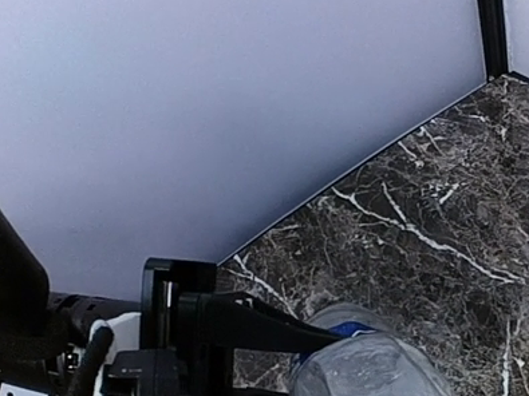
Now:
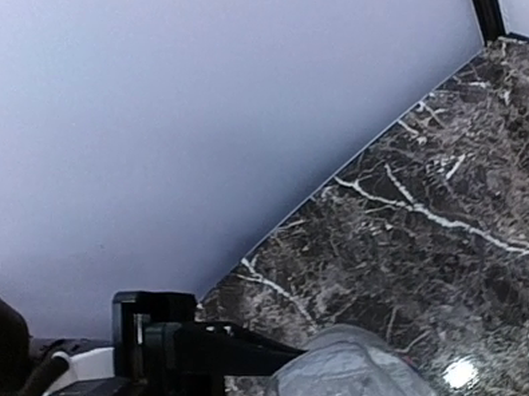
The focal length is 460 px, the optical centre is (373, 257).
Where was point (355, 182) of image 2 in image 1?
[351, 195]
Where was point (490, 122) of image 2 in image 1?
[486, 155]
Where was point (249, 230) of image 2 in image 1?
[242, 228]
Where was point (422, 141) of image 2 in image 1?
[419, 164]
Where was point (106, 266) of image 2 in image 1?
[101, 245]
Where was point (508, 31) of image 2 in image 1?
[511, 70]
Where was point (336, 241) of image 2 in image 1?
[329, 249]
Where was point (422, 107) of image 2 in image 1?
[422, 132]
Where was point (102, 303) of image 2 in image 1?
[92, 280]
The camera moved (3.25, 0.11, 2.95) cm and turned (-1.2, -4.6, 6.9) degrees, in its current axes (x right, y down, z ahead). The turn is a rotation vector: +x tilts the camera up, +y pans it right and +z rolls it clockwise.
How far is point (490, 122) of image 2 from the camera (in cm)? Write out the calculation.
Match in image 1: (486, 155)
Lens distortion: too large to triangulate
Depth by eye: about 54.5 cm
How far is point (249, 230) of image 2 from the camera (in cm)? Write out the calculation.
Match in image 1: (242, 228)
Lens distortion: small
With the camera's turn undone = (242, 228) rotated by (1.2, 4.6, -6.9) degrees = (278, 232)
Shift in x = 278 - 249 = 29 px
Pixels from centre = 278 - 373 = -95 px
Depth = (focal length * move right - pixels from centre * move ahead) / shift = (460 * 3.25 - (-95) * 2.95) / 29 = (1495 - (-280.25)) / 29 = 1775.25 / 29 = 61.2 cm
